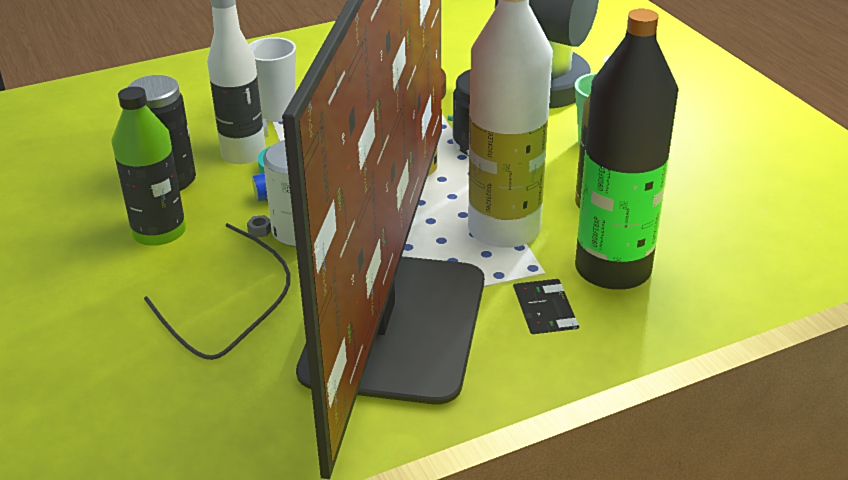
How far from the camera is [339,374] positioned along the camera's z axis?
2.862 feet

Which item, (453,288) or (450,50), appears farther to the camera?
(450,50)

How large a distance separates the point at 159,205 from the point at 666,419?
27.72 inches

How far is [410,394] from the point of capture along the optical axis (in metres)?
1.047

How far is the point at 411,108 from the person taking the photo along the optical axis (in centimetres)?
108.5

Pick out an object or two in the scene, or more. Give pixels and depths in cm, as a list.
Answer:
- nut [259, 226]: 127.2 cm

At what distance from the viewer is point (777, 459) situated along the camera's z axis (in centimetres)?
84.5

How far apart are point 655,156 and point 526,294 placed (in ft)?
0.697

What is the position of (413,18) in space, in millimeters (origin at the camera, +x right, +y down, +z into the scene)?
(-10, -217, 1047)

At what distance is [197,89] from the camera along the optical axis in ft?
5.155

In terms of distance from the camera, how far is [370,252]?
0.949 metres

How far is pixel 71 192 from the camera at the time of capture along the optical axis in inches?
53.50

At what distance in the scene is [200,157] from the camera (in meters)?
1.422

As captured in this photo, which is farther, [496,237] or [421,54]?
[496,237]

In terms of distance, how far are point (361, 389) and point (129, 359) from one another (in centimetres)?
25.2

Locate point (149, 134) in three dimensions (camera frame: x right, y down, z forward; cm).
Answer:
(-30.6, -11.8, 119.0)

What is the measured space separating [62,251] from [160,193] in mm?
144
